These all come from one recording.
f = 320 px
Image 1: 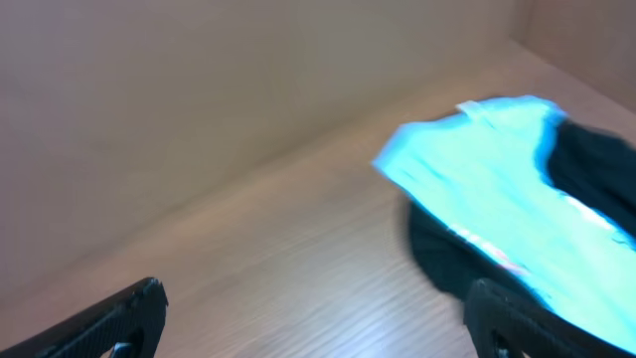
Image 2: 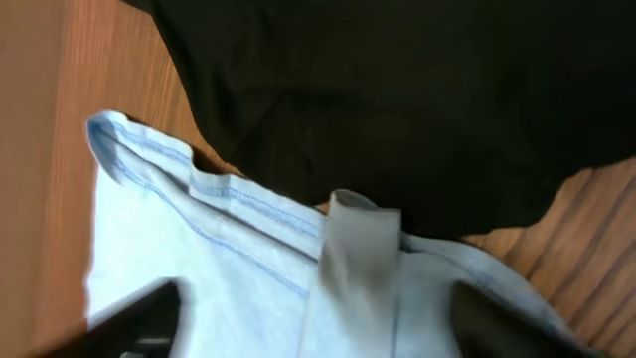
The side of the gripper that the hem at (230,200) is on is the left.
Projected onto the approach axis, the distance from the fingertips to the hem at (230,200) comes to 99 mm.
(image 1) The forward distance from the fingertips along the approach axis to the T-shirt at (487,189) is 306 mm.
